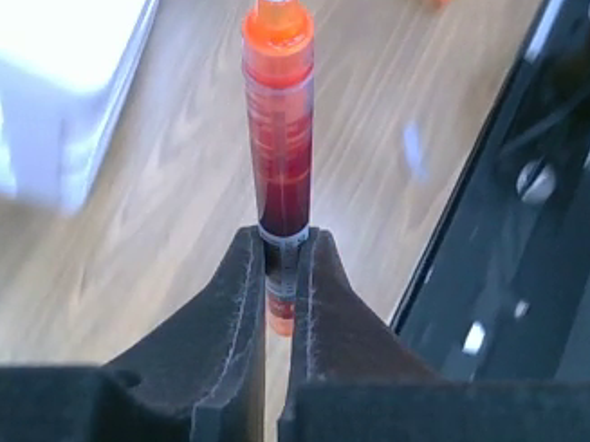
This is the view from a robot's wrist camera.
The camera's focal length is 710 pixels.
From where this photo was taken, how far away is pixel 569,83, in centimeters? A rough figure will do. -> 52 centimeters.
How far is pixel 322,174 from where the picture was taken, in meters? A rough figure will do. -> 0.49 meters.
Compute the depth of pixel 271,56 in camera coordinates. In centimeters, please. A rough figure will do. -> 9 centimeters.
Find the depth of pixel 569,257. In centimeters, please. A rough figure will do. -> 54 centimeters.
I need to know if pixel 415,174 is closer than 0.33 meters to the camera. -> No.
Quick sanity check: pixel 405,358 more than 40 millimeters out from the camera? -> Yes.
